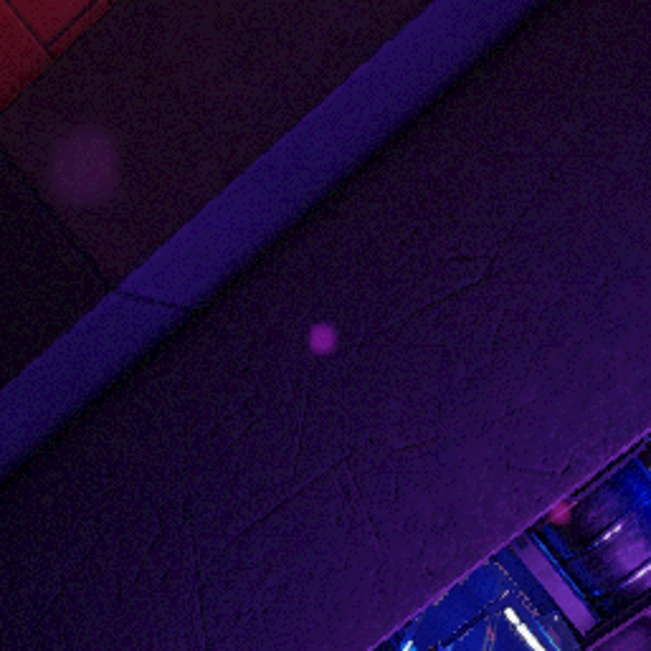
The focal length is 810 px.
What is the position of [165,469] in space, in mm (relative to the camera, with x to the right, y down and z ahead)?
(-1149, 1114, 6239)

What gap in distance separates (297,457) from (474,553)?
1.47 m

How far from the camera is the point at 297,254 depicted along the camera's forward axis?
20.0 ft

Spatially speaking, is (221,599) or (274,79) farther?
(221,599)

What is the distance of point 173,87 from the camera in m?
5.13

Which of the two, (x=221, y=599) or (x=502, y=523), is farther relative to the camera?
(x=221, y=599)

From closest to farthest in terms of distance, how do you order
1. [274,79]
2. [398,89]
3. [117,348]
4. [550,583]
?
1. [274,79]
2. [398,89]
3. [117,348]
4. [550,583]

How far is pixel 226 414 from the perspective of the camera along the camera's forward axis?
20.2ft

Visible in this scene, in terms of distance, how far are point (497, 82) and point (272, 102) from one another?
1.77 m

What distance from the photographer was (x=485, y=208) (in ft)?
18.9

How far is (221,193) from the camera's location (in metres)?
5.01

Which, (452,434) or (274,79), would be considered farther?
(452,434)

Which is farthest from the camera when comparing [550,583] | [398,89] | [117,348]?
[550,583]

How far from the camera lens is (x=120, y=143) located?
519 cm

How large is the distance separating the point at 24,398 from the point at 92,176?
4.93 feet

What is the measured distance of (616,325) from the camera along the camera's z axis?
5447mm

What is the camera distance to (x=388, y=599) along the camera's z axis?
571cm

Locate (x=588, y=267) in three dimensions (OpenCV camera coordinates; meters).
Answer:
(1.85, -0.39, 5.53)

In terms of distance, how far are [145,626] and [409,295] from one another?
320 centimetres

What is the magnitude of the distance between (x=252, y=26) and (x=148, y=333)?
2171mm

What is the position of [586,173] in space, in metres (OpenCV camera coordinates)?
(1.83, -1.03, 5.59)

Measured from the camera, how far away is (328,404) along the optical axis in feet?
19.5

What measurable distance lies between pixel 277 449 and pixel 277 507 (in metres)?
0.43
